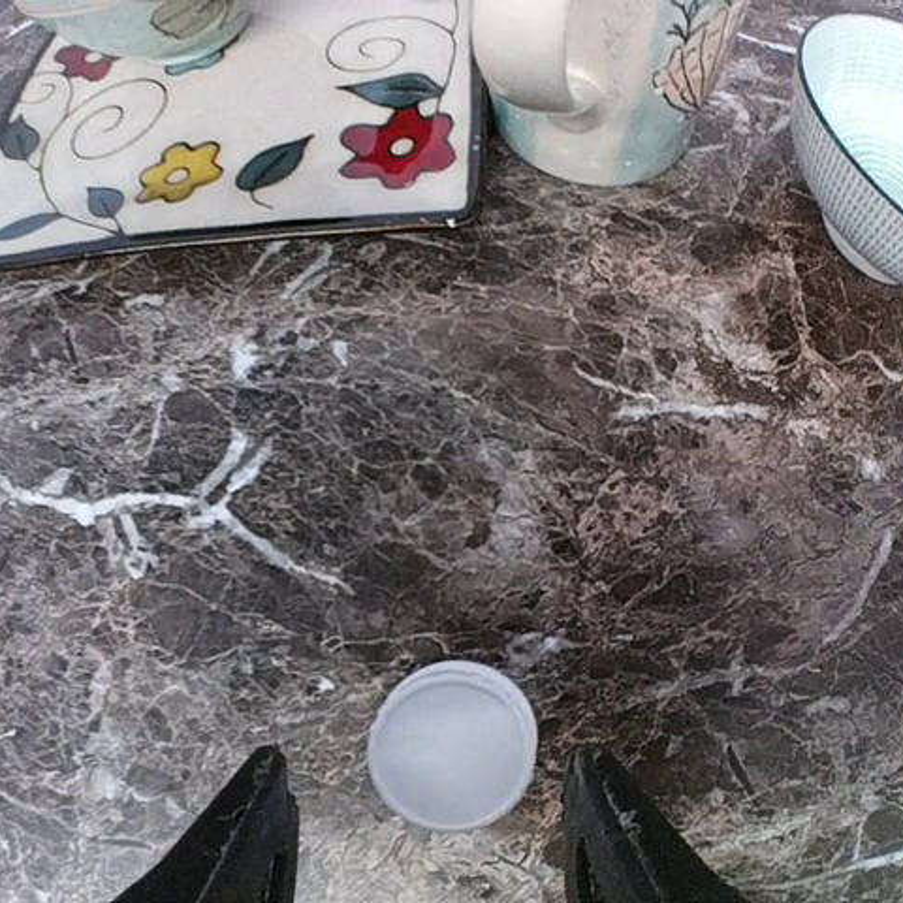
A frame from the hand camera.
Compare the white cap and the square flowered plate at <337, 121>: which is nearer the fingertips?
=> white cap
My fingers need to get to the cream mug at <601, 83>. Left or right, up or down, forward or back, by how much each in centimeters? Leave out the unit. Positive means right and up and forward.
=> [5, 11, 12]
